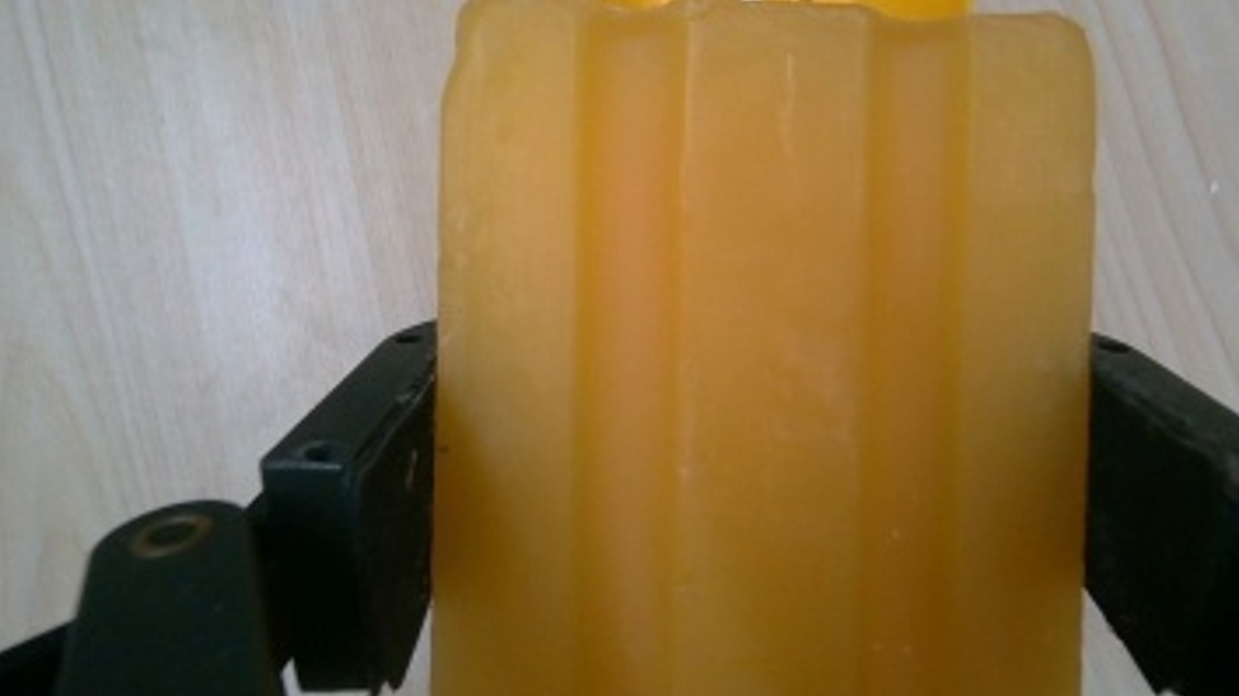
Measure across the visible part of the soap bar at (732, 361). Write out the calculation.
Physical size ≈ 6.5 cm
Endpoints: (440, 357), (1087, 366)
Size in the image = √((1087 − 440)² + (366 − 357)²) = 647 px
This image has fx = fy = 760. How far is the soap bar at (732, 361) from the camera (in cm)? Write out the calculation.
Distance from the camera = focal length × physical size / size in the image = 760 × 6.5 / 647 = 7.6 cm
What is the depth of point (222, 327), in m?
0.178
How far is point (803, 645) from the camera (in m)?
0.073
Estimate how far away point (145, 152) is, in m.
0.184
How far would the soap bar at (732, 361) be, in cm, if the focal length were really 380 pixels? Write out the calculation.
Distance from the camera = focal length × physical size / size in the image = 380 × 6.5 / 647 = 3.8 cm
